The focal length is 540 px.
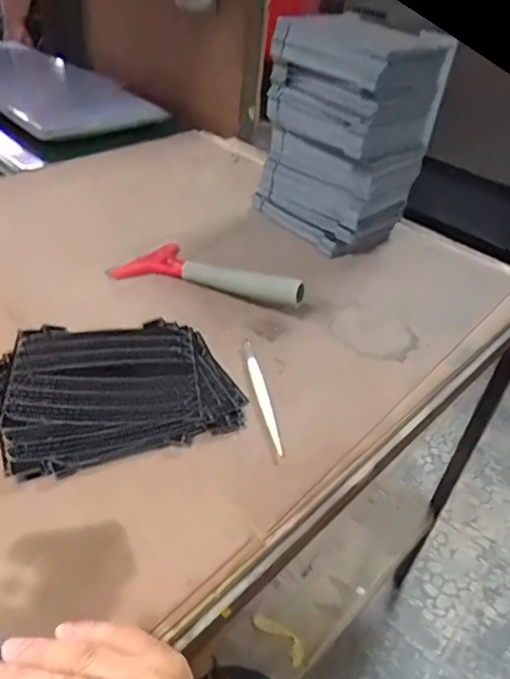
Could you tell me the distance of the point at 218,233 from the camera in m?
0.71

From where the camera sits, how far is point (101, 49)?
1.26 meters

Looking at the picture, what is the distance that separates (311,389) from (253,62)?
74.6 cm

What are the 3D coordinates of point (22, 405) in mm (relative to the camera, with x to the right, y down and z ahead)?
(-183, 52, 428)

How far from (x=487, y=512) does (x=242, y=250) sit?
35.67 inches

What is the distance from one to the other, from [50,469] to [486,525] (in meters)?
1.11

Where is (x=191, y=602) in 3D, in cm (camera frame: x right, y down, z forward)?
(-4.0, 16.4, 34.1)

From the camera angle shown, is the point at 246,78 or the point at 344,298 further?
the point at 246,78

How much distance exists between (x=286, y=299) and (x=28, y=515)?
12.61 inches

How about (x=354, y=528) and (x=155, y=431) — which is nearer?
(x=155, y=431)

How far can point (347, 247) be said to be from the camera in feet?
2.25

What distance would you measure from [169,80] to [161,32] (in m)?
0.09

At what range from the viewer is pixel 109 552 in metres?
0.35

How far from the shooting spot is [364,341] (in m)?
0.63

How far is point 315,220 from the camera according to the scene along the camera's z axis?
71.0cm

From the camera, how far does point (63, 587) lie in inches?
12.97

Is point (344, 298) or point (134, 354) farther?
point (344, 298)

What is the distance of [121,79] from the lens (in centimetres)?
126.1

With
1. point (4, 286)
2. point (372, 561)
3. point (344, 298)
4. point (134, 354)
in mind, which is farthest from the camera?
point (372, 561)

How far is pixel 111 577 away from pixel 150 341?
228mm

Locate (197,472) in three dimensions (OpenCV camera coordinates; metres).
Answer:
(-0.044, 0.102, 0.417)

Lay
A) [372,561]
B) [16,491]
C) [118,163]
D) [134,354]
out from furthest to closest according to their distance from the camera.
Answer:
[372,561], [118,163], [134,354], [16,491]

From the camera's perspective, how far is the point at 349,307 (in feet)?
2.06
